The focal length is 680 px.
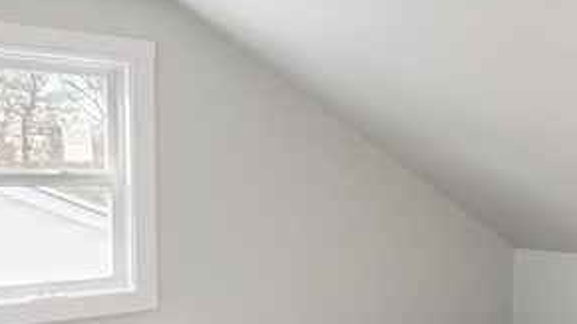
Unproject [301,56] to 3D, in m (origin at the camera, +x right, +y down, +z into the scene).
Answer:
(0.07, -0.45, 3.01)

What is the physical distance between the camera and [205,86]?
10.4 ft

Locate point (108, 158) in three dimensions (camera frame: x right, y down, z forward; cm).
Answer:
(-75, -1, 307)

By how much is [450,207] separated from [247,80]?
4.79 feet

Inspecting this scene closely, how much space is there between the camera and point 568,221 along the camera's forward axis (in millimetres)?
3328

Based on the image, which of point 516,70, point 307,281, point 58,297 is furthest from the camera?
point 307,281

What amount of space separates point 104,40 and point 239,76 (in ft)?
1.98

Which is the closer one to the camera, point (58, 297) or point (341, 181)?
point (58, 297)

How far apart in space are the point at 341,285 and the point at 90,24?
67.1 inches

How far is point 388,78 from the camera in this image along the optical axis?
2.80 meters

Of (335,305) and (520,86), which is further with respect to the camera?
(335,305)

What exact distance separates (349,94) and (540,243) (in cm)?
163

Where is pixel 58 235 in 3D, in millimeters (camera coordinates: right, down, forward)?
(-928, 311, 2990)

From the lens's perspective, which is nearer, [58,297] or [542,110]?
[542,110]

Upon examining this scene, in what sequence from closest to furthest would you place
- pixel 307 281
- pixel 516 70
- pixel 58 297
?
pixel 516 70 < pixel 58 297 < pixel 307 281

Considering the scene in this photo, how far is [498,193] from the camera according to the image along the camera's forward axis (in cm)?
344

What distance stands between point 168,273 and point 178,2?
1.17m

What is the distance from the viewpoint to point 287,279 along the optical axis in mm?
3383

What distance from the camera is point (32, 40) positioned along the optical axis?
2.82m

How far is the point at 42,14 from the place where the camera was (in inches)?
112

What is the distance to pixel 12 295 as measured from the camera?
287cm

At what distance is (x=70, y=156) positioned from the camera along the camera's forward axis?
3018 millimetres

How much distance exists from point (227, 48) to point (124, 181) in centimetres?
75
